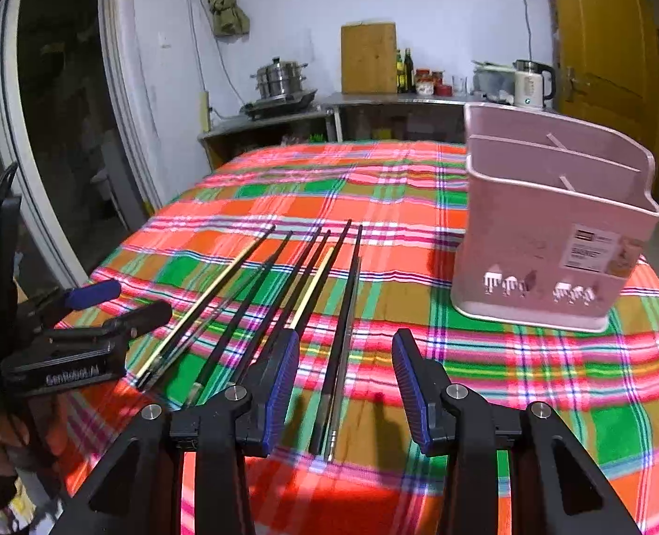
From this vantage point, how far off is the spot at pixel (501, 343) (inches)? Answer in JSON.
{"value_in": 6.7}
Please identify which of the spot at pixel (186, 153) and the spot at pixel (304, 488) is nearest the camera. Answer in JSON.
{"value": "spot at pixel (304, 488)"}
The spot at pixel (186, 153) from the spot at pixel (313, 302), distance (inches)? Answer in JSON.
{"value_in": 54.5}
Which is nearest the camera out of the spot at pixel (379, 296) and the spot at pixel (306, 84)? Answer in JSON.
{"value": "spot at pixel (379, 296)"}
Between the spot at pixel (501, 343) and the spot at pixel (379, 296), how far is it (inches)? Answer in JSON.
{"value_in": 4.0}
